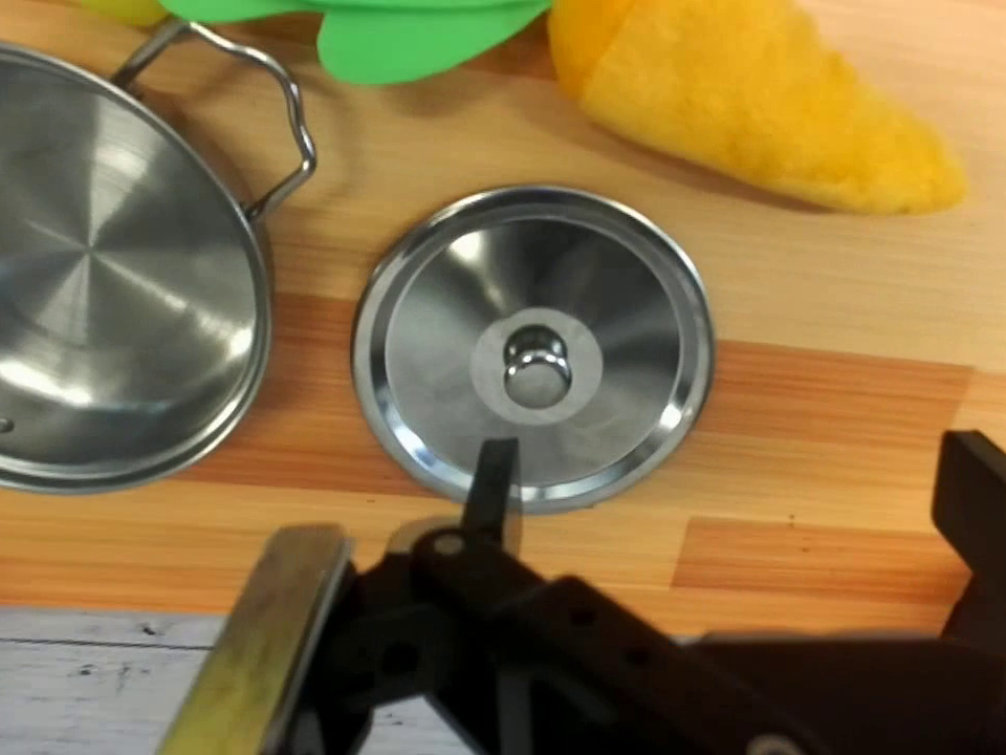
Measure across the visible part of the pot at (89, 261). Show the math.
Physical span ~ 9.4 cm
Opposite edges: (123, 64), (123, 487)
Apparent span = 487 - 64 = 423 px
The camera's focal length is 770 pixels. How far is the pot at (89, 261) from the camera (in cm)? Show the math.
Depth = focal length * physical span / apparent span = 770 * 9.4 / 423 = 17.1 cm
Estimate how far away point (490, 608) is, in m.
0.10
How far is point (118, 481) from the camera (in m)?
0.18
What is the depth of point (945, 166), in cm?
18.1
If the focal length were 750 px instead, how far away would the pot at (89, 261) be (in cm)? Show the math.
Depth = focal length * physical span / apparent span = 750 * 9.4 / 423 = 16.7 cm
